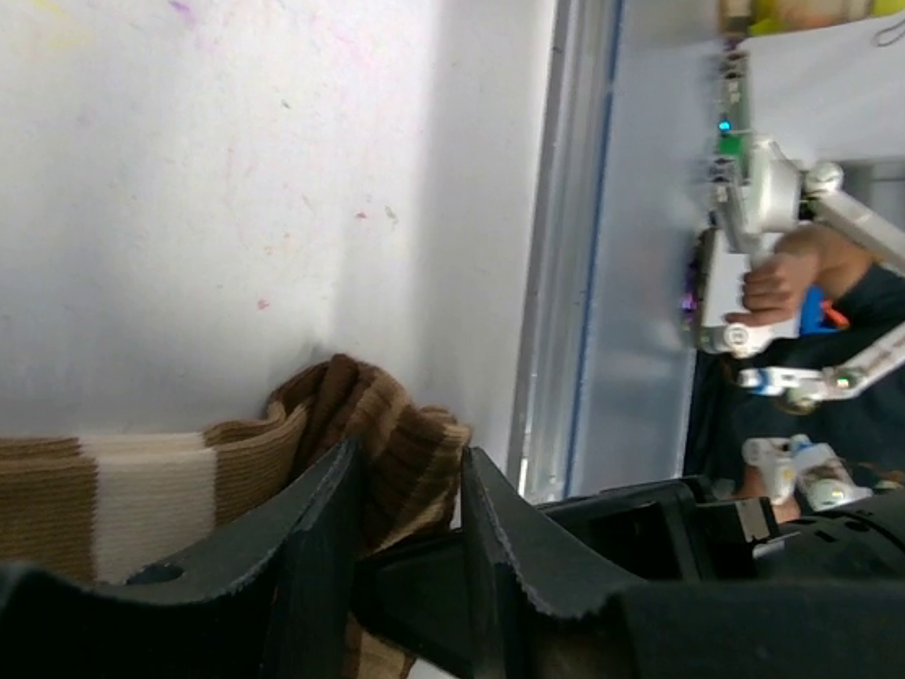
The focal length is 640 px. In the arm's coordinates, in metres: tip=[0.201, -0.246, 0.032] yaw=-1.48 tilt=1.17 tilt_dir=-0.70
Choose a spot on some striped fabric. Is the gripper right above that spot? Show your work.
Striped fabric: at (90, 508)
Spot straight below the gripper: (395, 455)
Gap right in the picture ≈ -0.064 m
Gap up in the picture ≈ 0.004 m
Picture right, in the arm's axes = (cos(yaw), sin(yaw)) = (cos(-1.48), sin(-1.48)) = (0.091, -0.996)
Picture up, in the arm's axes = (-sin(yaw), cos(yaw)) = (0.996, 0.091)
Move = gap right * picture right + gap up * picture up = -0.064 * (0.091, -0.996) + 0.004 * (0.996, 0.091) = (-0.002, 0.064) m
Goal = tip + move = (0.201, -0.246) + (-0.002, 0.064) = (0.199, -0.182) m
Length of the move = sqrt((-0.002)^2 + 0.064^2) = 0.064 m
Lined up (within 0.02 m)? 0.064 >= 0.02, so no
